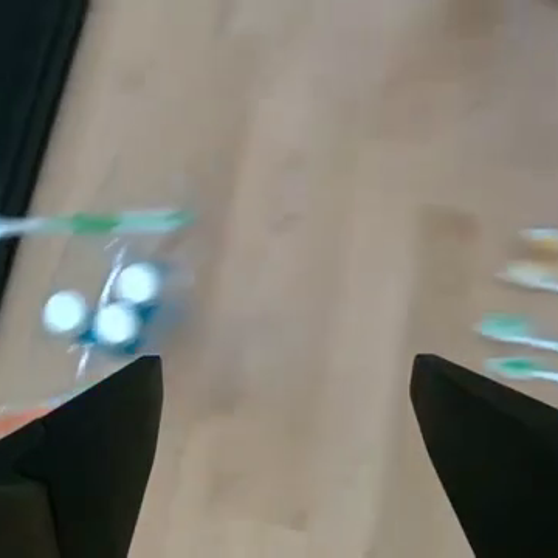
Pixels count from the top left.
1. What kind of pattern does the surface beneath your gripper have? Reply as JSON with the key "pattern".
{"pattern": "wood grain"}
2. Horizontal alignment with the green toothbrush near (62, 228) requires moving which way, left or right?
left
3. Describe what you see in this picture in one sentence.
A blurry view past two dark gripper fingers shows a light wooden surface with green and white brush-like items, a clear wrapper holding white-topped blue objects on the left, and more slim items at the right edge.
